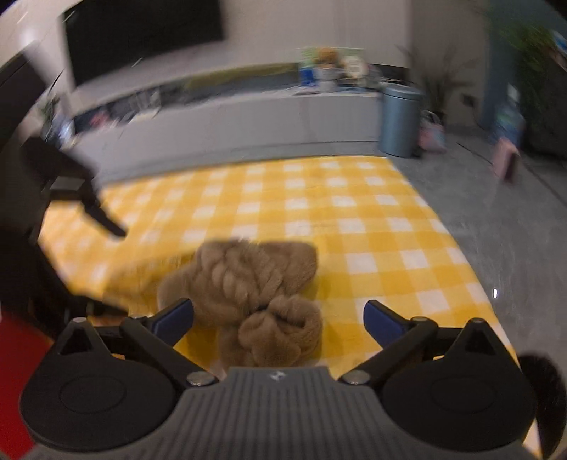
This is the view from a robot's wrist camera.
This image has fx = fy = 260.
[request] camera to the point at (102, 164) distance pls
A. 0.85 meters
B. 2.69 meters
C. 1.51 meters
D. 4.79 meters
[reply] C.
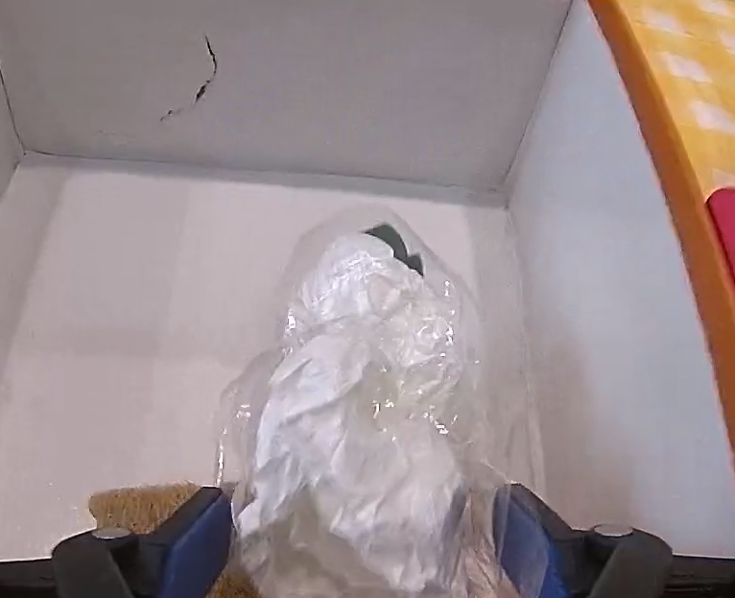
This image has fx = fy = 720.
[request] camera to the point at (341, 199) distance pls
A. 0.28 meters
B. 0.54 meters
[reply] A.
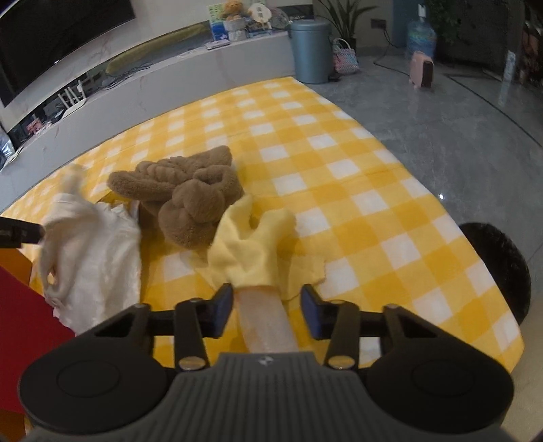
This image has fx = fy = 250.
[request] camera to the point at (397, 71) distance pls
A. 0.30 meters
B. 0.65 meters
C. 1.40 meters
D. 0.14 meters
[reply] C.
